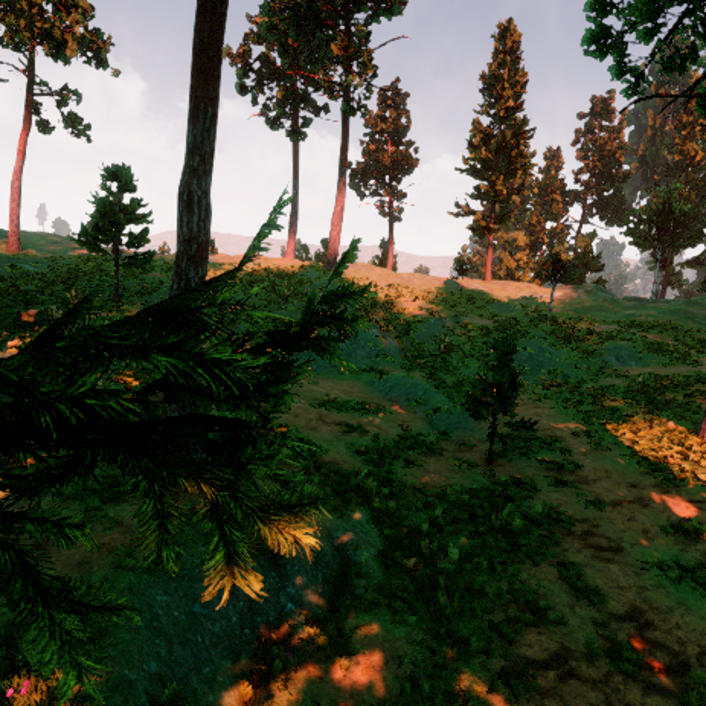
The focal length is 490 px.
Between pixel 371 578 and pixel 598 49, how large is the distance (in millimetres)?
17604

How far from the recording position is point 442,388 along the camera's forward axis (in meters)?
19.1

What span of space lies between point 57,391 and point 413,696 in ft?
19.4

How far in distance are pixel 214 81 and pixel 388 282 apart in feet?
103

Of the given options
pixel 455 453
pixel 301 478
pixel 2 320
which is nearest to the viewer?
pixel 301 478

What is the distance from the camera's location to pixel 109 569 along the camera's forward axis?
252 inches

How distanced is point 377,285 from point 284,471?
3549 cm

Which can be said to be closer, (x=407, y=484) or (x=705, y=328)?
(x=407, y=484)

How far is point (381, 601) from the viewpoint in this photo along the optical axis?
7.54 m

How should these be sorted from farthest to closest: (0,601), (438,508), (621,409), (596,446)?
1. (621,409)
2. (596,446)
3. (438,508)
4. (0,601)

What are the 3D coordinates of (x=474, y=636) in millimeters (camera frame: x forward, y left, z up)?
(6960, -1782, -4105)

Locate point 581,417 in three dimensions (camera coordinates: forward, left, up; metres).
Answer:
(17.40, -8.41, -2.35)

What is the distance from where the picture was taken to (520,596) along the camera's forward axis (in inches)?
308

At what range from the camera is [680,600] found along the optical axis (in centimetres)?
821

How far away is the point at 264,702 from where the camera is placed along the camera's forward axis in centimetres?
585

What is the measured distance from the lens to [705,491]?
1234 cm

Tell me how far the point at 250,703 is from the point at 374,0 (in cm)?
3836

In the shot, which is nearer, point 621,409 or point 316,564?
point 316,564

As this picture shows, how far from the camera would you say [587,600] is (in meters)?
8.00

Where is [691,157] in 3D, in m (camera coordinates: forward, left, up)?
(60.18, -43.50, 24.99)

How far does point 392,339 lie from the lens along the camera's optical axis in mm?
23380

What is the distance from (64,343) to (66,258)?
35.8 metres

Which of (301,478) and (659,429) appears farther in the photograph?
(659,429)
